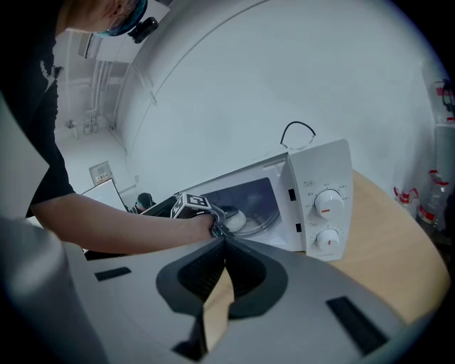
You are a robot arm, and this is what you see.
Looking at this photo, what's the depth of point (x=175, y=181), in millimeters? The camera is 1250 millimeters from point (x=175, y=181).
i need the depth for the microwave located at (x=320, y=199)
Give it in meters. It's roughly 0.111 meters from the lens.
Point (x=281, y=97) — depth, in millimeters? Approximately 492 millimeters.
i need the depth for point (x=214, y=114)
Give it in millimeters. Point (x=214, y=114) sits about 719 millimeters away.
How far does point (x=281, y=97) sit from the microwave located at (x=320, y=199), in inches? Close to 26.5 inches.
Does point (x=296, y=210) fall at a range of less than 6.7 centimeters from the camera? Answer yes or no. No.
